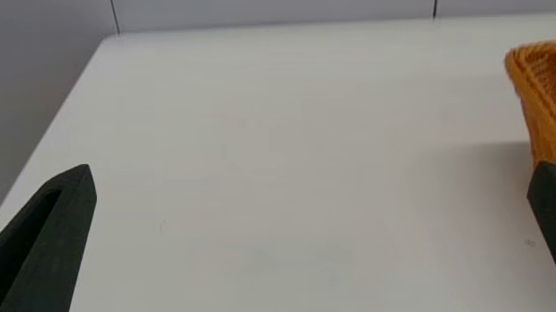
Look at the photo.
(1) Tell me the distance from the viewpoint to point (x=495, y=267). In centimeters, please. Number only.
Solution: 38.9
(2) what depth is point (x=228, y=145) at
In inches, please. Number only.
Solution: 20.8
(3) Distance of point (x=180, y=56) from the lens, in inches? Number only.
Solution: 27.1
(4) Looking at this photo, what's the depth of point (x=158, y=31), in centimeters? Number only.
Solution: 75.4
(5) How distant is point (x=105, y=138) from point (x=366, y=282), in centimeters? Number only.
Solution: 29.5
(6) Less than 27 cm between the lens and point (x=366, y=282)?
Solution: no
